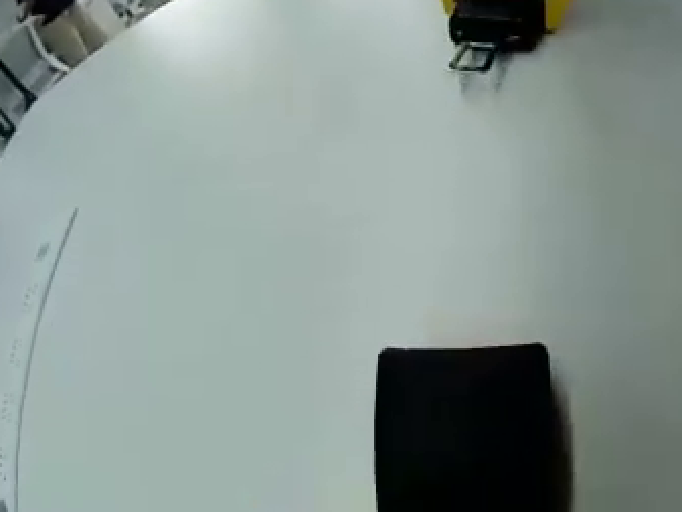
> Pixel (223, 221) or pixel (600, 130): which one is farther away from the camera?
pixel (223, 221)
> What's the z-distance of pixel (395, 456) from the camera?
~10 centimeters
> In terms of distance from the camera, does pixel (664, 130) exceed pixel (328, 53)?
no
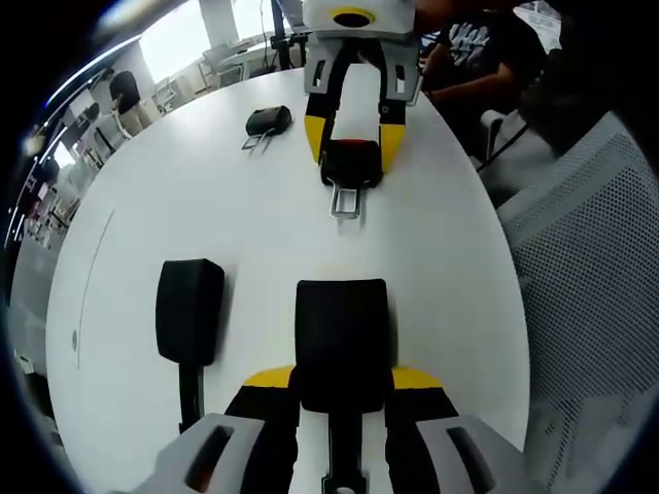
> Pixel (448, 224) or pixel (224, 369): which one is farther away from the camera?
pixel (448, 224)
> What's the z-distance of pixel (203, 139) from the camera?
~25 centimeters
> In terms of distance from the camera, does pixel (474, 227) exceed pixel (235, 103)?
no
